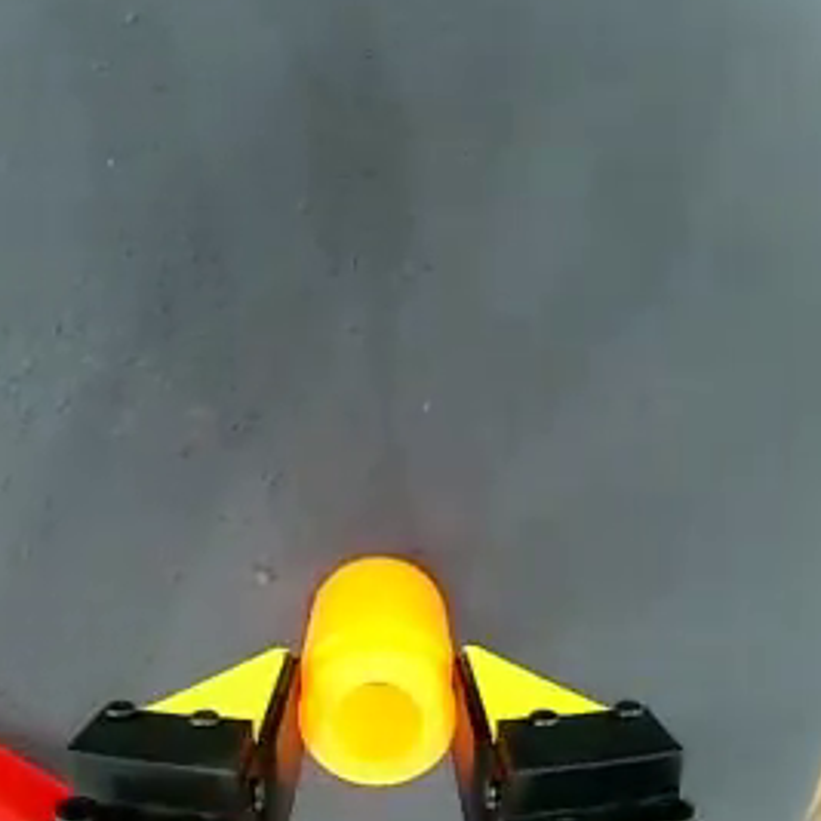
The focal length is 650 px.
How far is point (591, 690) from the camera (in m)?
0.156
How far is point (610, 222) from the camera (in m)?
0.155
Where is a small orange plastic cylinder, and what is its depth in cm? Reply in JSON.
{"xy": [379, 711], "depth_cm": 8.8}
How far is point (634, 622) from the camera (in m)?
0.158
